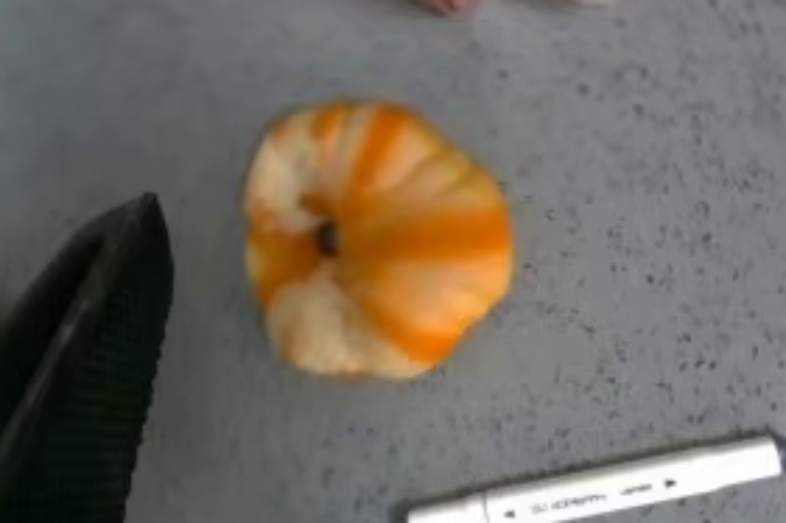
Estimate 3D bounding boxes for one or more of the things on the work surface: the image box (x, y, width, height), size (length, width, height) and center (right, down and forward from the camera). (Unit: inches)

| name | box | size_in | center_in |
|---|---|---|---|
| orange and white pumpkin | [243, 103, 269, 275] | [4.1, 3.8, 1.9] | [-0.3, -0.3, 13.5] |

